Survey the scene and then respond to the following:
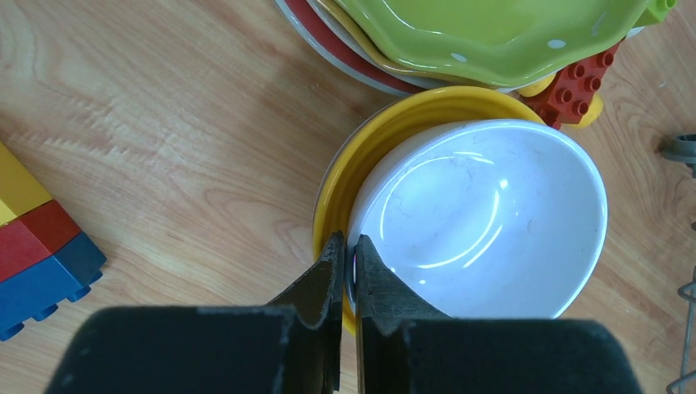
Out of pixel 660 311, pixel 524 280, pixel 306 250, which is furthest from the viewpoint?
pixel 660 311

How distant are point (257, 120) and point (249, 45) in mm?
38

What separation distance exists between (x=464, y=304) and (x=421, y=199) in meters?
0.055

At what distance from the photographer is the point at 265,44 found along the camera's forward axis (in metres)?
0.184

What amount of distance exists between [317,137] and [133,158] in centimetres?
9.6

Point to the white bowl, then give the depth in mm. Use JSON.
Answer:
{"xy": [483, 213], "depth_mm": 173}

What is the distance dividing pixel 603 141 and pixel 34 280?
0.362 m

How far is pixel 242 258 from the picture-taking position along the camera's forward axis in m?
0.209

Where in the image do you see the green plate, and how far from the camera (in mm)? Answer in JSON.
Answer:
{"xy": [492, 33], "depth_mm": 148}

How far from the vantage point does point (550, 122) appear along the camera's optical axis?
0.224m

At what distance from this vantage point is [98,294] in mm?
189

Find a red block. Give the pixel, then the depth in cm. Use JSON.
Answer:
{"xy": [574, 83], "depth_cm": 21.6}

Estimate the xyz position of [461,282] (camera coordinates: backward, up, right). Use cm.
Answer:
(-17.6, -4.1, 5.3)

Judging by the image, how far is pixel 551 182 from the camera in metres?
0.153

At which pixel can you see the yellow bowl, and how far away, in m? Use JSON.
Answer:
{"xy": [386, 122], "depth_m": 0.140}

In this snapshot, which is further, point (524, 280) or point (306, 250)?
point (306, 250)

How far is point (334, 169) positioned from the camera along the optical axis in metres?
0.138

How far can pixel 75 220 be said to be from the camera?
17.7 cm

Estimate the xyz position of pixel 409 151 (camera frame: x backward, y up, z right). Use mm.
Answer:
(-127, 18, 20)

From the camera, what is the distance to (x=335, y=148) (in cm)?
20.9
